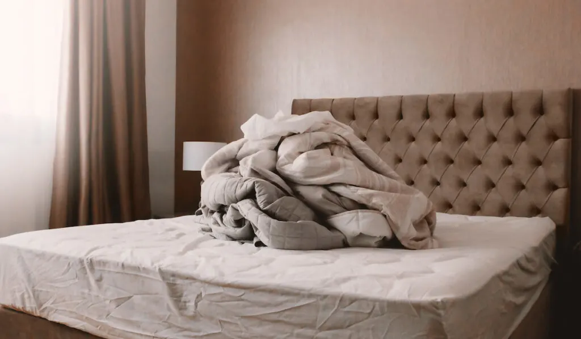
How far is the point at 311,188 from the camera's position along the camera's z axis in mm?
1626

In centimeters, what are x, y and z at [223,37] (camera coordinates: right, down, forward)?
(-49, -95, 371)

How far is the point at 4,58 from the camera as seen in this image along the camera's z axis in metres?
2.72

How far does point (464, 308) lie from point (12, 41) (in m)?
2.72

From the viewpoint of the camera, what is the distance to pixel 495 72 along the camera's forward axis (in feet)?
8.73

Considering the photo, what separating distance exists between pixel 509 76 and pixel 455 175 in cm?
57

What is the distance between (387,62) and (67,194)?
6.55 feet

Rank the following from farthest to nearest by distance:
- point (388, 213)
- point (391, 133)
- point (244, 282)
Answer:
point (391, 133)
point (388, 213)
point (244, 282)

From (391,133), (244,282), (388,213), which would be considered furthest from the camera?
(391,133)

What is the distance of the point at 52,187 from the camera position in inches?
115

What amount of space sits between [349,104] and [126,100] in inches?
56.1

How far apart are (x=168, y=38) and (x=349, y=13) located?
1336 mm

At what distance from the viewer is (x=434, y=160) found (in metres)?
2.71

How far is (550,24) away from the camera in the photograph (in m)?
2.52

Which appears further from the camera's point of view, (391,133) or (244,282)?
(391,133)

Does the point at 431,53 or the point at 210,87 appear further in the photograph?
the point at 210,87

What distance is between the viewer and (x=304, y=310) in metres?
1.06

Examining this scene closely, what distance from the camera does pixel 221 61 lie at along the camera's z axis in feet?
12.2

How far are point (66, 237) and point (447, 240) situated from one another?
126 cm

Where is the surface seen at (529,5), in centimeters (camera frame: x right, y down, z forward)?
(120, -82, 257)

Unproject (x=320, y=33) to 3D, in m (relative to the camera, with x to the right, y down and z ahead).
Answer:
(0.19, -0.86, 3.25)

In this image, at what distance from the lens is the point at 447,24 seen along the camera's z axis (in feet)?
9.19

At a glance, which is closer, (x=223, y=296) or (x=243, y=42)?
(x=223, y=296)
